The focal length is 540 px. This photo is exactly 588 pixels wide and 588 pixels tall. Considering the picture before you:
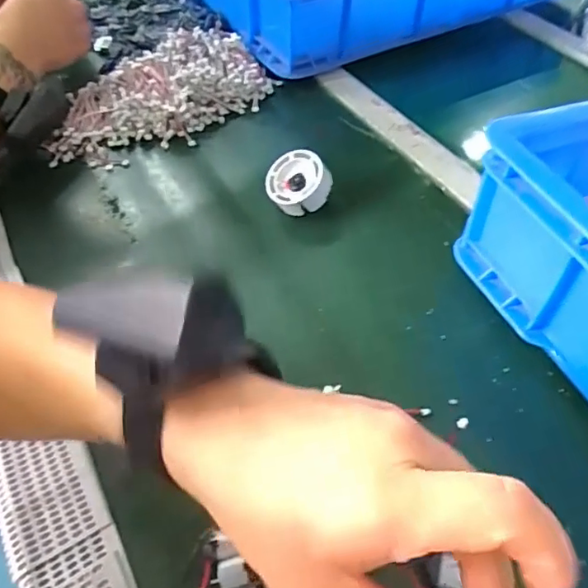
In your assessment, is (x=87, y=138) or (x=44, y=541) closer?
(x=44, y=541)

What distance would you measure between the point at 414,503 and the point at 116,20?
71.1 cm

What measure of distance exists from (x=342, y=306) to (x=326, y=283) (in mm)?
26

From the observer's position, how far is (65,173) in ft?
1.740

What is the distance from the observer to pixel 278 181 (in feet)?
1.586

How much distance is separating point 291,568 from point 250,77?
0.517 meters

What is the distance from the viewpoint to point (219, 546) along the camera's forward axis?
32.1 centimetres

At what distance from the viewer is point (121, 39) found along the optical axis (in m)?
0.649

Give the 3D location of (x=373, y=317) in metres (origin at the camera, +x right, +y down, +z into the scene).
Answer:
(0.062, 0.017, 0.423)

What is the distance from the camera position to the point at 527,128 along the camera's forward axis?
0.344m

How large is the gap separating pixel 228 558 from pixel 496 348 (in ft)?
0.757

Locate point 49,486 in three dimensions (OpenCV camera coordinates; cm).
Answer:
(-15.0, 11.7, 35.4)

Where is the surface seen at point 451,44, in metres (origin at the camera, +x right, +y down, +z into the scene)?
(0.213, -0.338, 0.694)

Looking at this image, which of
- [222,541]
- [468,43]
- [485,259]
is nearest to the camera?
[222,541]

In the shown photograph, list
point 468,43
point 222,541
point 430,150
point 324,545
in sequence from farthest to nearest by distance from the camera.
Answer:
point 468,43, point 430,150, point 222,541, point 324,545

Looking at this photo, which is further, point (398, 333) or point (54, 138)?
point (54, 138)

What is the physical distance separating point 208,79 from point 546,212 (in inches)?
14.98

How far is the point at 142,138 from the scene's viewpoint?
1.806 ft

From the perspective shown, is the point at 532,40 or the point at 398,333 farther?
the point at 532,40

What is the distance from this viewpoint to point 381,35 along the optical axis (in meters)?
0.629

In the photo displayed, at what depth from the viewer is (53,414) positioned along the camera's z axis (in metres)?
0.262

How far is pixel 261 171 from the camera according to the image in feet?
1.643

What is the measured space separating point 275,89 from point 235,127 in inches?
2.83
